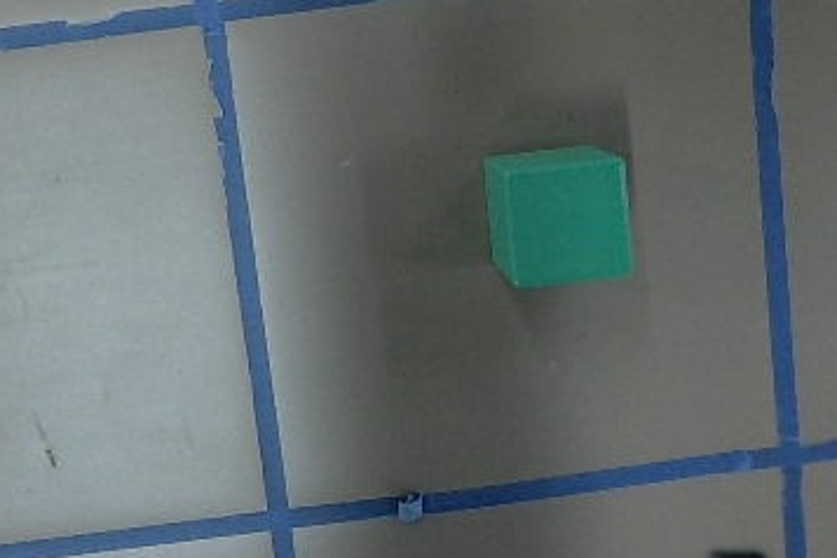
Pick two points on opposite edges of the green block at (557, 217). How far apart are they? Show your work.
Real size ≈ 5.8 cm
Opposite edges: (488, 224), (628, 210)
Apparent size = √((628 - 488)² + (224 - 210)²) = 141 px
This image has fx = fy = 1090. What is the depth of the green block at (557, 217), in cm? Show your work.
Distance = focal length × real size / apparent size = 1090 × 5.8 / 141 = 44.8 cm
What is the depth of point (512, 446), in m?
0.51
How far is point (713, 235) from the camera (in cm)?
49.2
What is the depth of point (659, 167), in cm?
48.7
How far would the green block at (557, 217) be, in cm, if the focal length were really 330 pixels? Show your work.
Distance = focal length × real size / apparent size = 330 × 5.8 / 141 = 13.6 cm
